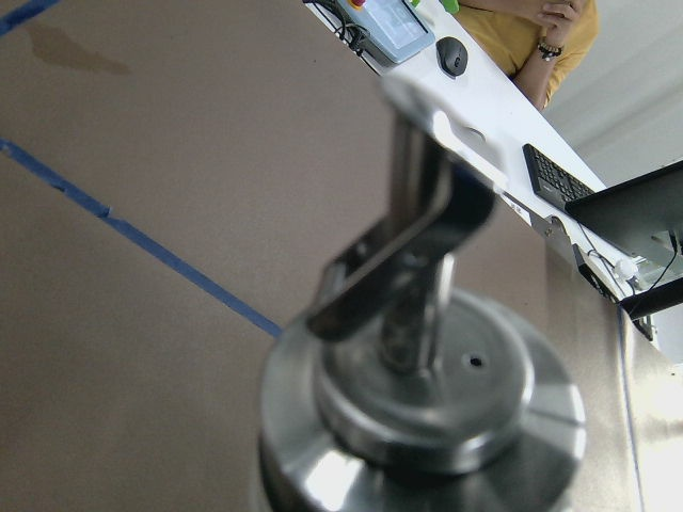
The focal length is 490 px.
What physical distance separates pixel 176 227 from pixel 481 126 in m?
0.82

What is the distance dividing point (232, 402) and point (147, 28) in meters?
0.32

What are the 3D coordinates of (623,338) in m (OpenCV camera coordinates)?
(0.440, 0.132, 0.773)

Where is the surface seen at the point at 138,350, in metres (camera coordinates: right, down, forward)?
(-0.125, 0.059, 0.301)

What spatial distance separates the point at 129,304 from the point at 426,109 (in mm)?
257

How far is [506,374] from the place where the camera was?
13.6 cm

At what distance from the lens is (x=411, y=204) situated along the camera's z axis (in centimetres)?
11.7

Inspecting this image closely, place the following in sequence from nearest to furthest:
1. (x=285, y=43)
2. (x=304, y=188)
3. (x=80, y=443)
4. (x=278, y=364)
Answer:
(x=278, y=364) → (x=80, y=443) → (x=304, y=188) → (x=285, y=43)

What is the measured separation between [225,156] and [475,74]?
0.89 meters

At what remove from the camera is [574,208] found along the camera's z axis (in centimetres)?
76.2

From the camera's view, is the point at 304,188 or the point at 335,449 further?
the point at 304,188

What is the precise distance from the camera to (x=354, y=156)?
1.734ft

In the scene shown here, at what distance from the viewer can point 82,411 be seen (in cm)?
26.8

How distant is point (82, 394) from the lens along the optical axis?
0.892 feet

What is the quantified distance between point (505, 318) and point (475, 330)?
12mm

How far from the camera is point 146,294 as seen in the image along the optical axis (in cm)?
31.9

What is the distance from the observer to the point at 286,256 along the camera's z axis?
0.41 meters

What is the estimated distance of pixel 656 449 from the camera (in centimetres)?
69.0

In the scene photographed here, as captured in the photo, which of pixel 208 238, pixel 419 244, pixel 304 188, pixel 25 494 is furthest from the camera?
pixel 304 188

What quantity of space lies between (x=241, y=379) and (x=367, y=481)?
22.8 cm

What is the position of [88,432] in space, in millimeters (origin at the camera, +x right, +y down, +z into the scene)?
(-138, 96, 266)

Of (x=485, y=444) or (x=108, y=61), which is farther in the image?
(x=108, y=61)

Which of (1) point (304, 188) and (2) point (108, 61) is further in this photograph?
(1) point (304, 188)
